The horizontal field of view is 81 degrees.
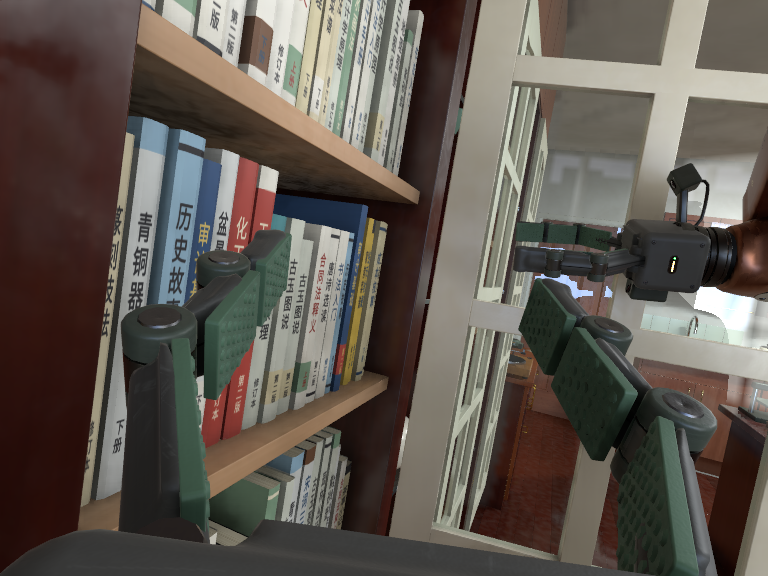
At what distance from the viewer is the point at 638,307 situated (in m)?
0.614

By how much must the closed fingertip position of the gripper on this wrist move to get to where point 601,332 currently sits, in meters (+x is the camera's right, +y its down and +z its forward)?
(0.059, 0.010, -0.028)

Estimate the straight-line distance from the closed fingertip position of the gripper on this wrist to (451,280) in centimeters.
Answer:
49.9

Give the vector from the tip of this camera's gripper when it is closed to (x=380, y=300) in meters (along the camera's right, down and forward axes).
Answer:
(-0.015, 0.015, 0.528)

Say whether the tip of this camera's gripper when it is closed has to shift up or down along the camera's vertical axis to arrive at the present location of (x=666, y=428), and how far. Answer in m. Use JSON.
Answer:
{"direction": "down", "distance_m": 0.028}

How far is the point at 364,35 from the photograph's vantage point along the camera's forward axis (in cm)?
49.9

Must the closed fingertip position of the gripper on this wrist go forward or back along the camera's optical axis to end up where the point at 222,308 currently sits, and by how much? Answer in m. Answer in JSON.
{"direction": "back", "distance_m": 0.055}

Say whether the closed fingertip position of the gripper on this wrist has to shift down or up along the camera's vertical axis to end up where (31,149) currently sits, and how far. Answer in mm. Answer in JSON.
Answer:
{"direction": "up", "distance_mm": 56}

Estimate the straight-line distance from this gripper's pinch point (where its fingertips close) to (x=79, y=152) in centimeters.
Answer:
14.8

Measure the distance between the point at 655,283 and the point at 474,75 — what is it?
38.0cm

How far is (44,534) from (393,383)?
1.705 ft

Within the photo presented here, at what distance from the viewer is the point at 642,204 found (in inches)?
23.96

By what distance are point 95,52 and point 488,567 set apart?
0.738ft

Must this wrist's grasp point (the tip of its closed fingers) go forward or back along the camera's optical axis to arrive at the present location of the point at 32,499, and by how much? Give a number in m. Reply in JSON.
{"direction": "forward", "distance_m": 0.023}

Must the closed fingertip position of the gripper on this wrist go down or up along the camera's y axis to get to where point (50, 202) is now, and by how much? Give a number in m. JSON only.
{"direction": "up", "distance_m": 0.038}

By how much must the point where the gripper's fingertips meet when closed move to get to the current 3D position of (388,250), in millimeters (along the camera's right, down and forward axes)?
(-3, -62, 523)

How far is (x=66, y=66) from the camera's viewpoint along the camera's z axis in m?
0.175

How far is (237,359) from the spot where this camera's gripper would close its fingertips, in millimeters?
68

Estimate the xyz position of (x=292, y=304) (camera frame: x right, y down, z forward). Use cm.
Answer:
(-9.2, 1.7, 45.6)

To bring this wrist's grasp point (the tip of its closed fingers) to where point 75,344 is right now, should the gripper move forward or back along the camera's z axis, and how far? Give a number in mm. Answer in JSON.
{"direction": "forward", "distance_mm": 28}
